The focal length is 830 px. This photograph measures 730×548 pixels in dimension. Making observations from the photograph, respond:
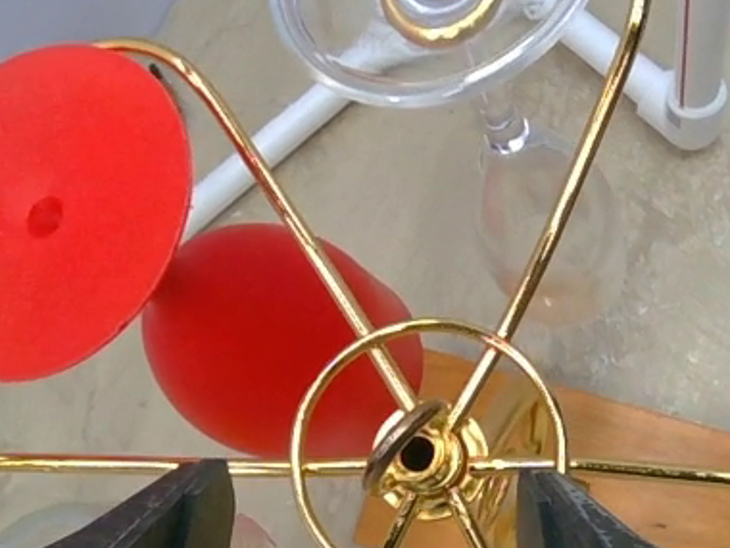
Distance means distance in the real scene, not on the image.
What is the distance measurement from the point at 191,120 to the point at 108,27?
92mm

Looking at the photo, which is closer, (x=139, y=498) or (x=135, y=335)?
(x=139, y=498)

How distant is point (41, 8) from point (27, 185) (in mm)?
454

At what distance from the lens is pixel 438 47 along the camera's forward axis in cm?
17.3

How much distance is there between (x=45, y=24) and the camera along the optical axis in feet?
1.949

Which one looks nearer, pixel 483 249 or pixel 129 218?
pixel 129 218

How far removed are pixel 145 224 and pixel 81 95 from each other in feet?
0.121

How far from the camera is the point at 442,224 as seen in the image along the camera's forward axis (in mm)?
541

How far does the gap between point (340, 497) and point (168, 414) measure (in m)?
0.136

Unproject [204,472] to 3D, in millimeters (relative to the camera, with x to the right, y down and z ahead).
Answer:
(-25, 31, 128)

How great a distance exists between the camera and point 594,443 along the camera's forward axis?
0.441 meters

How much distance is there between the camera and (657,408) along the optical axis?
45.8cm

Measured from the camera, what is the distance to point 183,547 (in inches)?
4.45

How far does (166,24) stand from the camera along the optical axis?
2.228ft

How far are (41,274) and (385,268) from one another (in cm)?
37.3

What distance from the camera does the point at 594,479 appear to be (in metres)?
0.432

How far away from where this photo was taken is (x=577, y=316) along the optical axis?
18.64 inches

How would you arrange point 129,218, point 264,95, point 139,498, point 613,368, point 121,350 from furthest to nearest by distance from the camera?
point 264,95 > point 121,350 > point 613,368 > point 129,218 > point 139,498

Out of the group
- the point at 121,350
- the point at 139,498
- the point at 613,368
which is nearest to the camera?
the point at 139,498

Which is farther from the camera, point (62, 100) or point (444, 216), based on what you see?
point (444, 216)

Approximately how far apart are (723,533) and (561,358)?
0.133 metres

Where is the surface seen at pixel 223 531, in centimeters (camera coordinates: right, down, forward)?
(-2.4, 4.4, 13.9)

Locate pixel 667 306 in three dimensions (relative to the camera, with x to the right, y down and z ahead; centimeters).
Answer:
(17.9, 1.9, 47.7)
